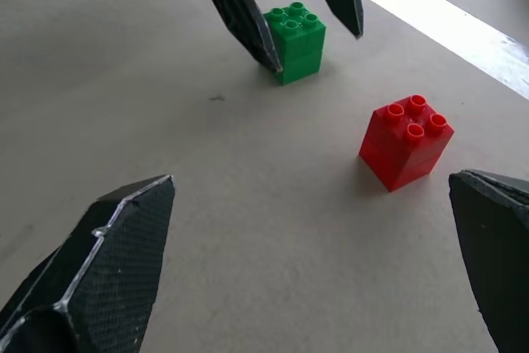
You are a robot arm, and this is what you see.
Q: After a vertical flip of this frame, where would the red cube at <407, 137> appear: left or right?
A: right
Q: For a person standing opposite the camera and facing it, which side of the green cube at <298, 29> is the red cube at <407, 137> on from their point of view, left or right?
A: left
